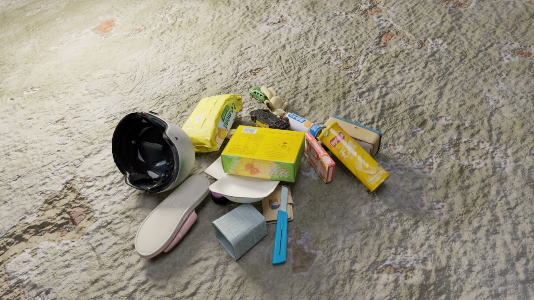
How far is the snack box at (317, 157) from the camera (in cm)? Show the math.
Endpoints: (307, 131), (328, 183)
True span: about 16.2 cm
Span in the image = sqrt((328 - 307)^2 + (183 - 131)^2) = 56 px
Focal length: about 380 px
Distance = focal length * true span / span in the image = 380 * 16.2 / 56 = 109.9 cm
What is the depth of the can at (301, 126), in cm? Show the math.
Endpoints: (284, 116), (320, 133)
True span: about 12.6 cm
Span in the image = sqrt((320 - 284)^2 + (133 - 116)^2) = 40 px
Distance = focal length * true span / span in the image = 380 * 12.6 / 40 = 119.7 cm
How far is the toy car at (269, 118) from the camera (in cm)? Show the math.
Endpoints: (249, 115), (289, 122)
True span: about 12.9 cm
Span in the image = sqrt((289 - 249)^2 + (122 - 115)^2) = 41 px
Distance = focal length * true span / span in the image = 380 * 12.9 / 41 = 119.6 cm
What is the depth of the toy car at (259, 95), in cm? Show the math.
Endpoints: (252, 86), (263, 102)
True span: about 6.9 cm
Span in the image = sqrt((263 - 252)^2 + (102 - 86)^2) = 19 px
Distance = focal length * true span / span in the image = 380 * 6.9 / 19 = 138.0 cm
